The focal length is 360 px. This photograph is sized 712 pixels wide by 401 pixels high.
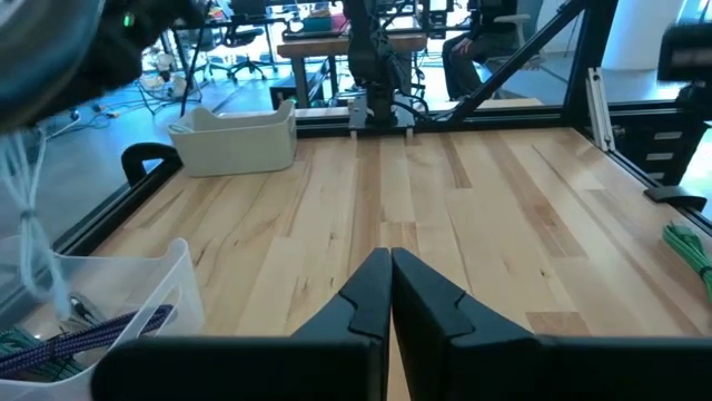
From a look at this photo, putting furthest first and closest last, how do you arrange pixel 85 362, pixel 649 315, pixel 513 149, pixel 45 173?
pixel 45 173
pixel 513 149
pixel 649 315
pixel 85 362

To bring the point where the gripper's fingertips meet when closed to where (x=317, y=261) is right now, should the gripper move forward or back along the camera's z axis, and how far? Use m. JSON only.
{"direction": "forward", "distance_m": 0.301}

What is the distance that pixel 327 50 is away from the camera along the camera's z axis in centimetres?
174.0

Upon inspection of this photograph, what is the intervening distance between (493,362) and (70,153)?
378.2 centimetres

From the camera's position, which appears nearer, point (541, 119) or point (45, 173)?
point (541, 119)

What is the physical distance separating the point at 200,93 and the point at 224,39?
0.627 meters

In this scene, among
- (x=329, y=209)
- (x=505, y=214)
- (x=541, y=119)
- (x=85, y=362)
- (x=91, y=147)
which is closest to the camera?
(x=85, y=362)

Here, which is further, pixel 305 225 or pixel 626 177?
pixel 626 177

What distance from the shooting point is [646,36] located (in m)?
3.318

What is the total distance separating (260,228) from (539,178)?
1.324 ft

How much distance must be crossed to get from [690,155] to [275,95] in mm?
2136

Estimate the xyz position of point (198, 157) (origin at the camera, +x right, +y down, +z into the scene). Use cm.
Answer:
(-26.1, -7.6, 58.7)

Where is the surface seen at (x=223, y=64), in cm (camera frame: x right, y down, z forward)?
(-147.1, -152.2, 389.1)

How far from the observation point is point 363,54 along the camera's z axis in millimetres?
622

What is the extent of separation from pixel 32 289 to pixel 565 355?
47.5 cm

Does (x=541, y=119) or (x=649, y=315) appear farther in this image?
(x=541, y=119)

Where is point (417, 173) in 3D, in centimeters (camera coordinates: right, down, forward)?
(9.4, -4.9, 57.1)

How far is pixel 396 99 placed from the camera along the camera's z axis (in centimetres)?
71.8

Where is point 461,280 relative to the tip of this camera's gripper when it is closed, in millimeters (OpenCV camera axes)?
(95, 59, 260)

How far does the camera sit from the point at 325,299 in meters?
0.361

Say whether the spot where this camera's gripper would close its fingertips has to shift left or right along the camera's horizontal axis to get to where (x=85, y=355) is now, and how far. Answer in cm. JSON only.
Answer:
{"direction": "left", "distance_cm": 23.7}

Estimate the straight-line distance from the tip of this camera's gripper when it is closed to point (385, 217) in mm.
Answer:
364

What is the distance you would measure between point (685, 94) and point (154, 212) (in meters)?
0.958

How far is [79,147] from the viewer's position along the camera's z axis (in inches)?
118.97

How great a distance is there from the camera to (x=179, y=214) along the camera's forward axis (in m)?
0.515

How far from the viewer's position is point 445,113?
711 millimetres

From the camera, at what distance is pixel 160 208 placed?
0.531 meters
